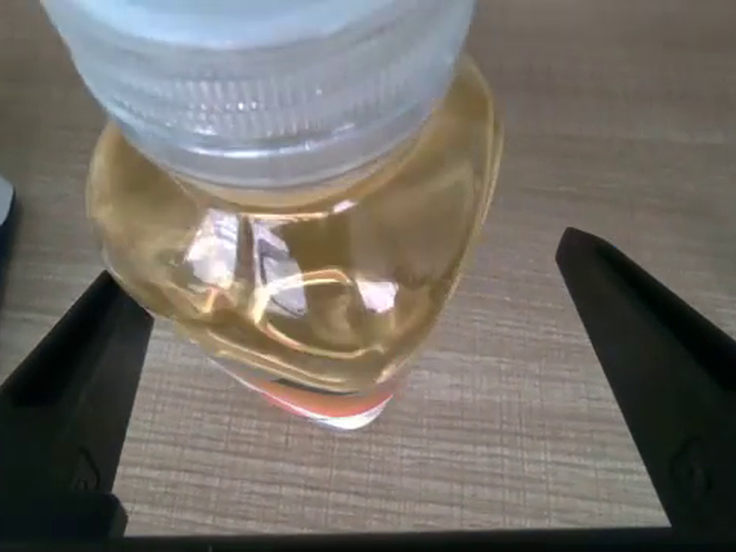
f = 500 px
What's the z-distance of pixel (292, 522) from the camera?
7.0 inches

Which is the more faraway one, pixel (299, 528) or pixel (54, 183)?
pixel (54, 183)

What's the distance to pixel (485, 463) from the camera position?
7.5 inches

